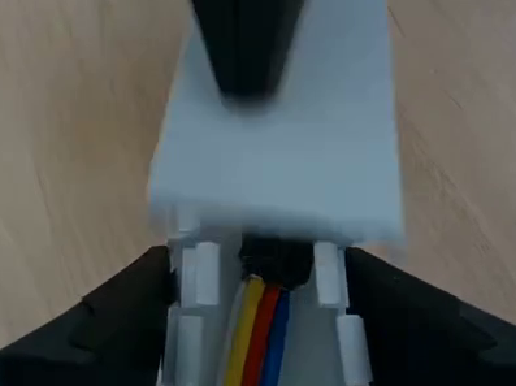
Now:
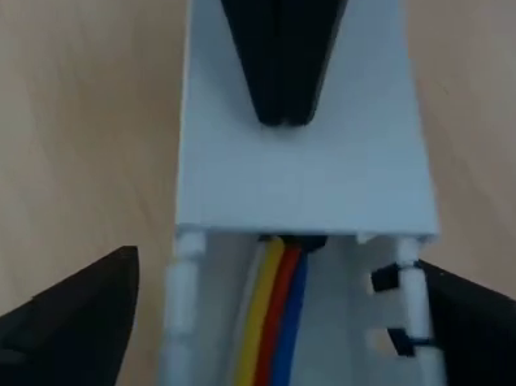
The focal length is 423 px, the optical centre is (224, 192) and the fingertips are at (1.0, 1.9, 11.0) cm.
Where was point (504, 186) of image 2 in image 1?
[507, 227]
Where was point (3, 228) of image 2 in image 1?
[2, 279]
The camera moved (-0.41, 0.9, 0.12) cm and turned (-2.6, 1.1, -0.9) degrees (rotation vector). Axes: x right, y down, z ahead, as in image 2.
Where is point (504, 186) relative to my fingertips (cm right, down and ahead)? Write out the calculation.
In image 1: (507, 227)
Lens distortion: small
Without the rotation = (507, 227) rotated by (2.6, -1.1, 0.9) degrees = (494, 212)
Parallax in y = 212 − 186 = 26 px
Pixels from centre = 212 − 192 = 20 px
Depth = (focal length × move down − pixels from centre × move ahead) / parallax = (423 × 0.9 − 20 × 0.12) / 26 = (380.7 − 2.4) / 26 = 378.3 / 26 = 14.6 cm
Right of the camera = (x − centre x) × depth / focal length = (504 − 224) × 14.6 / 423 = 9.7 cm
Down from the camera = (y − centre y) × depth / focal length = (186 − 192) × 14.6 / 423 = -0.2 cm
Offset = (right, down, depth) − fingertips = (9.7, -0.2, 14.6) − (1.0, 1.9, 11.0) = (8.7, -2.1, 3.6) cm
Would the fingertips close on that exact spot? no
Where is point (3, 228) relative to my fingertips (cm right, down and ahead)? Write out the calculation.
In image 1: (2, 279)
Lens distortion: small
Without the rotation = (2, 279) rotated by (2.6, -1.1, 0.9) degrees = (-8, 256)
Parallax in y = 256 − 228 = 28 px
Pixels from centre = 256 − 192 = 64 px
Depth = (focal length × move down − pixels from centre × move ahead) / parallax = (423 × 0.9 − 64 × 0.12) / 28 = (380.7 − 7.68) / 28 = 373.02 / 28 = 13.3 cm
Right of the camera = (x − centre x) × depth / focal length = (3 − 224) × 13.3 / 423 = -6.9 cm
Down from the camera = (y − centre y) × depth / focal length = (228 − 192) × 13.3 / 423 = 1.1 cm
Offset = (right, down, depth) − fingertips = (-6.9, 1.1, 13.3) − (1.0, 1.9, 11.0) = (-7.9, -0.8, 2.3) cm
Would the fingertips close on that exact spot? no
